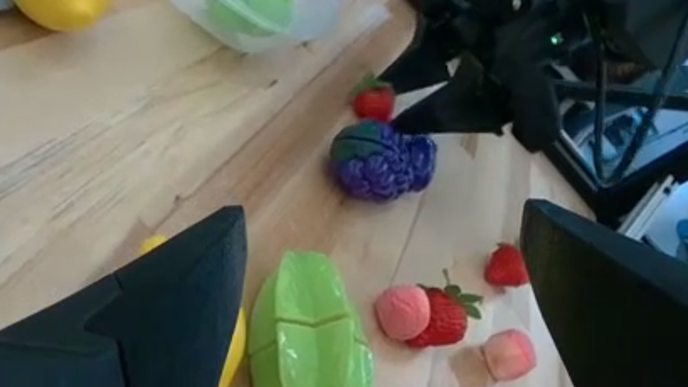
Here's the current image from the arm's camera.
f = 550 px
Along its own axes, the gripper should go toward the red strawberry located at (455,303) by 60 mm right and 144 mm down.
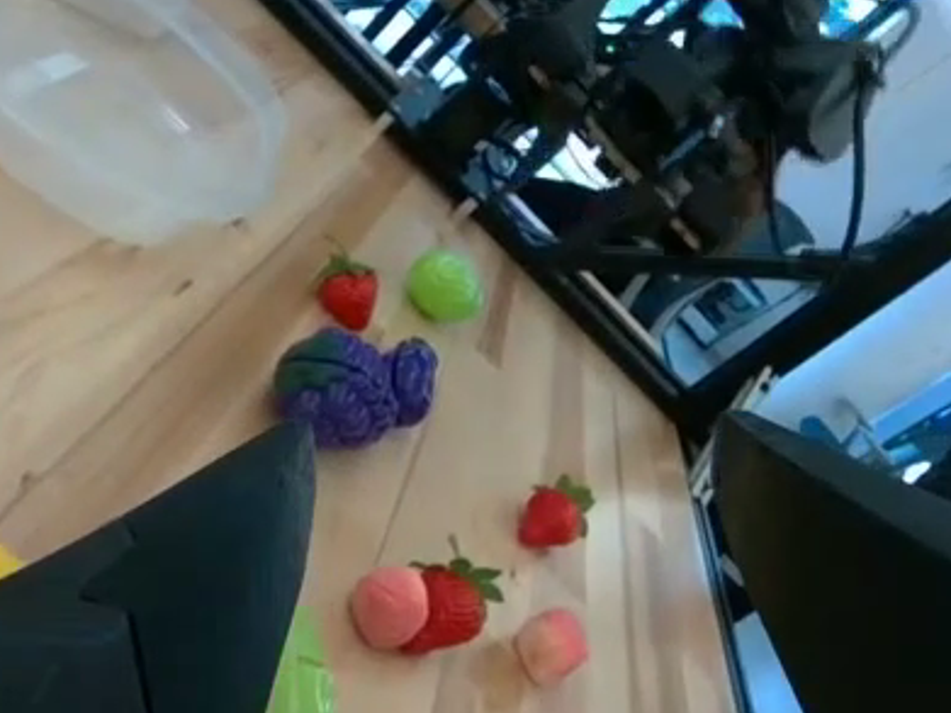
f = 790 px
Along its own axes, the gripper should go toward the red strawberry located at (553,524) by 53 mm right and 204 mm down.
